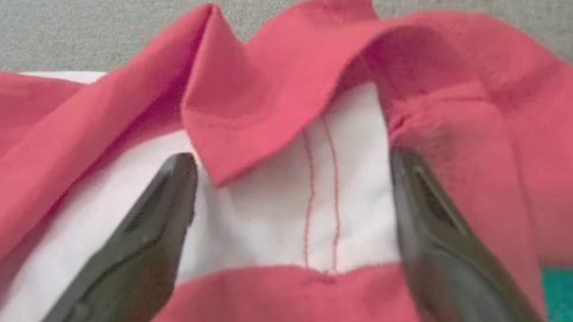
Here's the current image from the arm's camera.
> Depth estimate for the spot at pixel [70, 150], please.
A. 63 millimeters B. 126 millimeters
B. 126 millimeters
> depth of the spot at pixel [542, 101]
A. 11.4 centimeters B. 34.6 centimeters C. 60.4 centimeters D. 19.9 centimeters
A. 11.4 centimeters
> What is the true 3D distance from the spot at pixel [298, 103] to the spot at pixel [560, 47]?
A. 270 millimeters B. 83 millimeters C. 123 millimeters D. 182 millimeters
B. 83 millimeters
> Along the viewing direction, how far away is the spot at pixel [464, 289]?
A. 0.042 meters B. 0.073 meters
B. 0.073 meters
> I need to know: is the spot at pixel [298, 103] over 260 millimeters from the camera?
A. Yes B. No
B. No
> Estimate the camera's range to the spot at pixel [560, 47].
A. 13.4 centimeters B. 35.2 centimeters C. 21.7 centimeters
A. 13.4 centimeters
